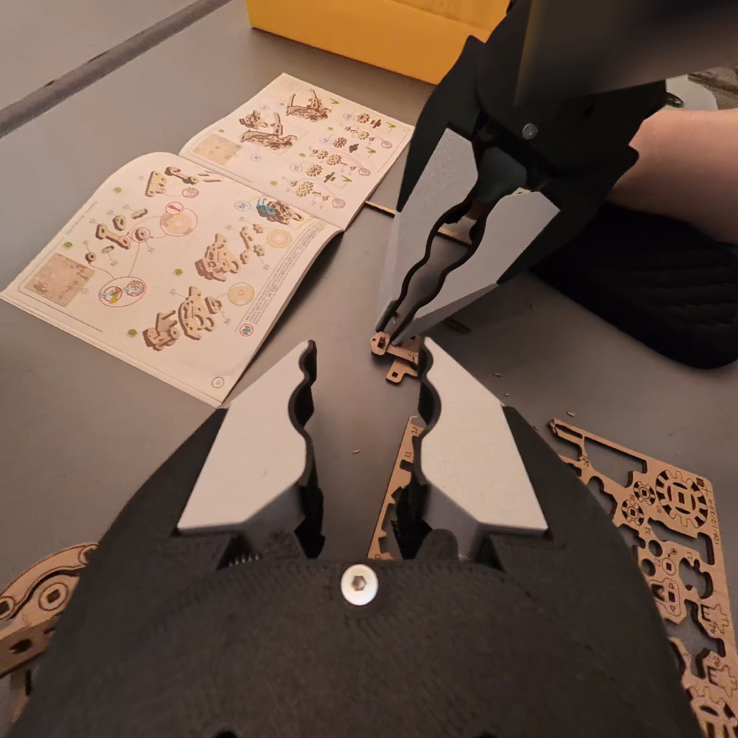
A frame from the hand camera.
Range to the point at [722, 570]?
16.0 centimetres
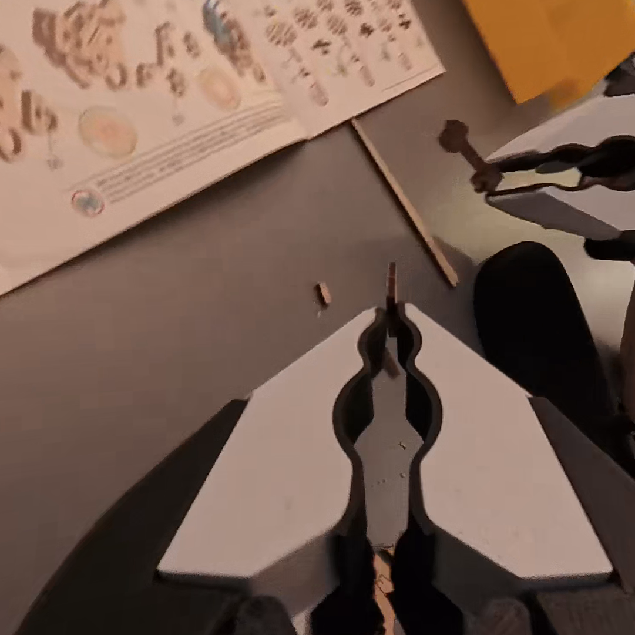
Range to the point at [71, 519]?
13.6 centimetres
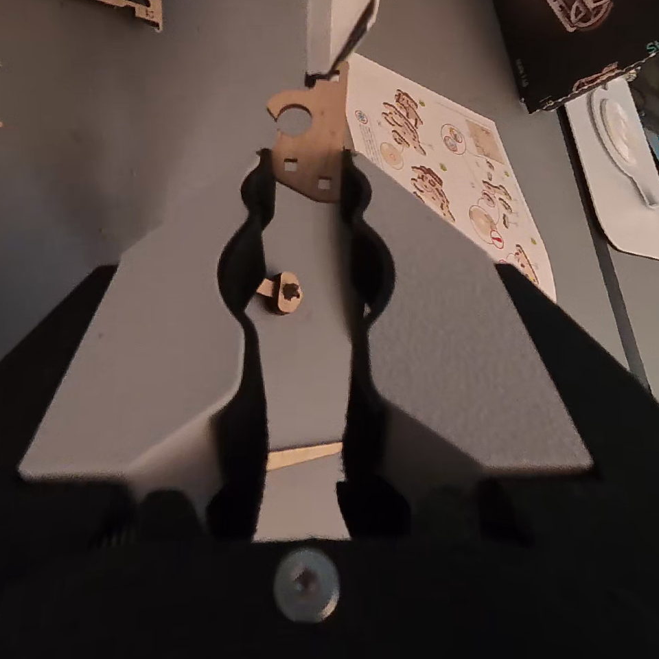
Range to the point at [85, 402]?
7.5 centimetres
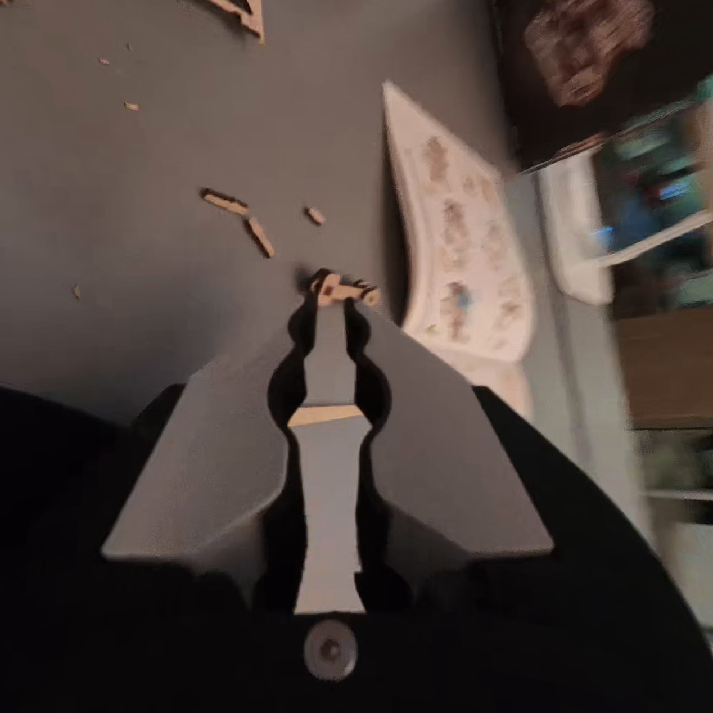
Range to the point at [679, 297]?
446.8 centimetres
